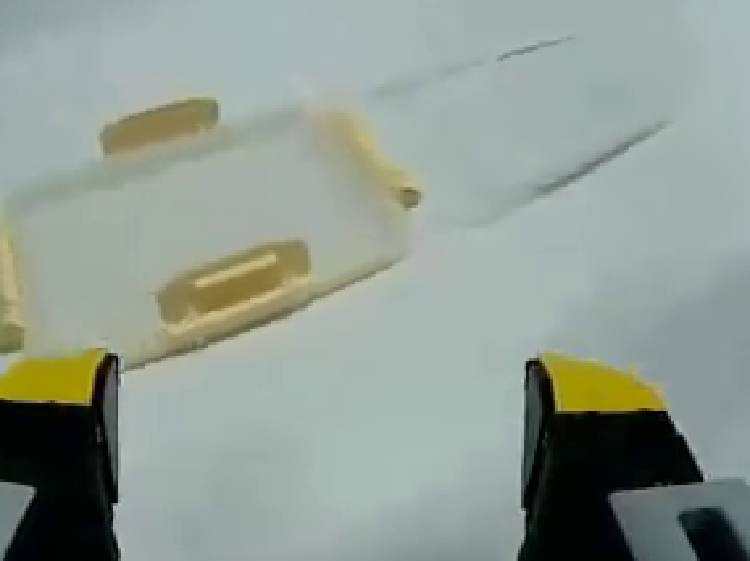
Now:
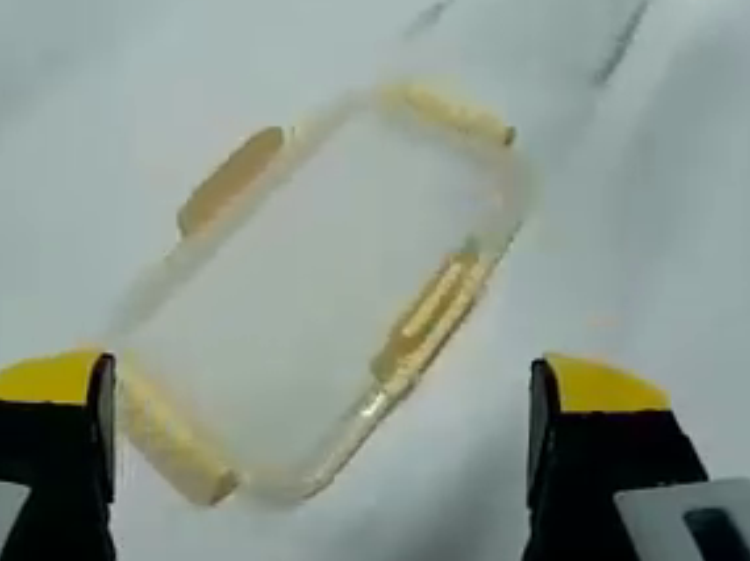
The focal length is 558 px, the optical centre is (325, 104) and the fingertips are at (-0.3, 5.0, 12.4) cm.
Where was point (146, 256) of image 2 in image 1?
[65, 160]
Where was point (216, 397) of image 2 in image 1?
[51, 282]
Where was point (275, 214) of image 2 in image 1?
[178, 178]
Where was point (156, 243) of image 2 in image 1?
[84, 158]
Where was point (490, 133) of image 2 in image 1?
[389, 183]
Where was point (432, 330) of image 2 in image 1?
[233, 304]
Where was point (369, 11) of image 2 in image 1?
[363, 59]
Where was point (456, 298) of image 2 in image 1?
[269, 290]
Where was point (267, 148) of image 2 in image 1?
[199, 118]
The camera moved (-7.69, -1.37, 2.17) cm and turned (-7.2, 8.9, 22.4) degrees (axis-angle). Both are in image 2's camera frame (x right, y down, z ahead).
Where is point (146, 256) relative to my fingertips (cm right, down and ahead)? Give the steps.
Same point in image 1: (65, 160)
Lens distortion: large, but it has little effect on this depth
Without the rotation = (65, 160) rotated by (7.2, -8.9, -22.4) degrees = (-10, 212)
Disparity in x = -10 - 146 = -156 px
Pixels from centre = -10 - 325 = -335 px
Depth = (focal length * move right - pixels from centre * move ahead) / disparity = (558 * (-7.69) - (-335) * 2.17) / (-156) = (-4291.02 - (-726.95)) / (-156) = -3564.07 / (-156) = 22.8 cm
Right of the camera ~ -7.8 cm
Down from the camera ~ 6.6 cm
From the fingertips = (right, down, depth) - fingertips = (-7.8, 6.6, 22.8) - (-0.3, 5.0, 12.4) = (-7.5, 1.6, 10.4) cm
Between the fingers? no
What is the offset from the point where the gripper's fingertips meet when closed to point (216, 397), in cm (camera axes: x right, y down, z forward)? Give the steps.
Same point in image 1: (51, 282)
Lens distortion: too large to triangulate
Depth ~ 18.8 cm
Right of the camera ~ -4.1 cm
Down from the camera ~ 11.1 cm
From the fingertips = (right, down, depth) - fingertips = (-4.1, 11.1, 18.8) - (-0.3, 5.0, 12.4) = (-3.8, 6.1, 6.4) cm
Between the fingers? no
